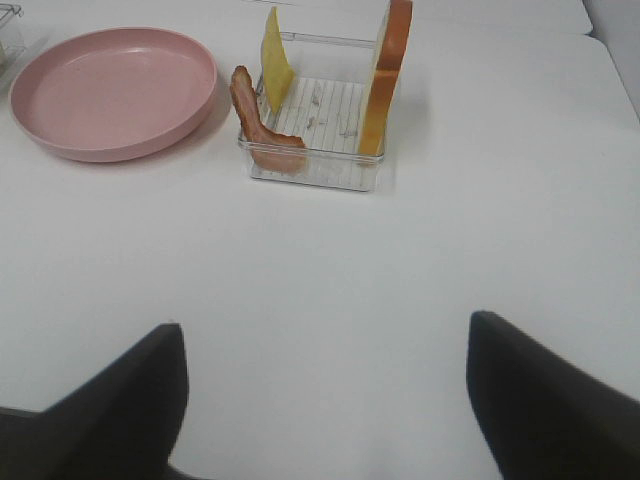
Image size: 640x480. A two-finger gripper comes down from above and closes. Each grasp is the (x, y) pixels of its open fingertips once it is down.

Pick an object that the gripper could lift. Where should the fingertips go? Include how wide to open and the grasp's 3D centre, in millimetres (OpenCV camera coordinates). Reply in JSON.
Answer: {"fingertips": [[291, 185], [317, 143]], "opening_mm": 62, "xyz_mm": [-14, -55, 468]}

